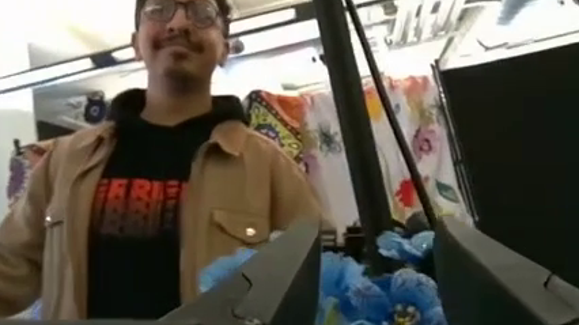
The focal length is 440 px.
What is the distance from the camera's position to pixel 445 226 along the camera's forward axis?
9.0 cm

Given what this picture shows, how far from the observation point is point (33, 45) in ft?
12.290

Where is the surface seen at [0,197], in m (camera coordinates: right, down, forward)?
(-1.951, 0.237, 3.185)

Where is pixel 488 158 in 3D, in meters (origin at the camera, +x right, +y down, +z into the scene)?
(0.987, -0.020, 2.091)

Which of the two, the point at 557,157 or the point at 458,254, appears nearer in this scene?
the point at 458,254

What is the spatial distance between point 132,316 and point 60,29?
12.467 ft

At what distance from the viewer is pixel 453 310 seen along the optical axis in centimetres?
8.7

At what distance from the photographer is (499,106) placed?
2130mm

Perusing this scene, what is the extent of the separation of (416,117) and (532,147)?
631 millimetres

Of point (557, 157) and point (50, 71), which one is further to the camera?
point (50, 71)

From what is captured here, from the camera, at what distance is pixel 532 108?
2.123 meters

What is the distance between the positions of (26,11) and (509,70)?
342.8 cm

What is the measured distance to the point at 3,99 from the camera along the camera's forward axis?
10.962ft

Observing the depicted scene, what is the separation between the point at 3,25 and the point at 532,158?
3.699 meters

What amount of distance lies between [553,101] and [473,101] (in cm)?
42.5

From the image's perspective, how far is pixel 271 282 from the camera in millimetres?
72

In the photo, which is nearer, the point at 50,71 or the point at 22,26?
the point at 50,71

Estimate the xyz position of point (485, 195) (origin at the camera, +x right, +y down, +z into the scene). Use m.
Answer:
(0.959, 0.160, 2.065)

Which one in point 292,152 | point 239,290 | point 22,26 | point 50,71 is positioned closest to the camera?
point 239,290

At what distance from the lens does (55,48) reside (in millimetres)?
3879

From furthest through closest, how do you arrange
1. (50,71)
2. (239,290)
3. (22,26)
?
(22,26) > (50,71) > (239,290)

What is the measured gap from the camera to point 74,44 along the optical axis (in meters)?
3.970

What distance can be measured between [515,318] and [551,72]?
8.277 feet
